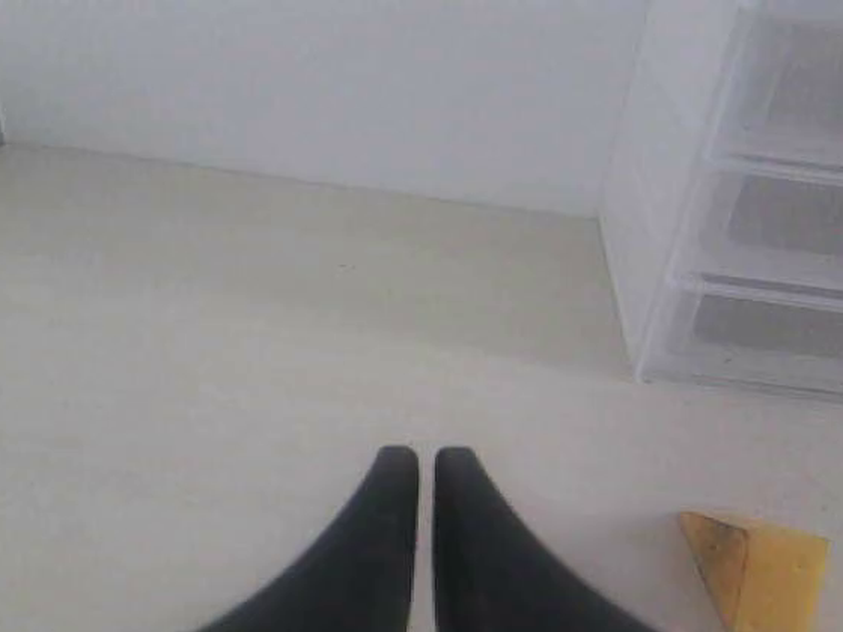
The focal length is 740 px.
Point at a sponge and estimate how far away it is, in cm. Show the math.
Location: (756, 578)
Opposite edges: (700, 575), (819, 592)
Apparent span = sqrt((819 - 700)^2 + (592 - 575)^2) = 120 px
Physical span ≈ 5.1 cm
Distance from the camera = focal length * physical span / apparent span = 740 * 5.1 / 120 = 31.4 cm
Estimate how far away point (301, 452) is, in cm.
39.4
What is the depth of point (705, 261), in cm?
43.1
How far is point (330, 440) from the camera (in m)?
0.404
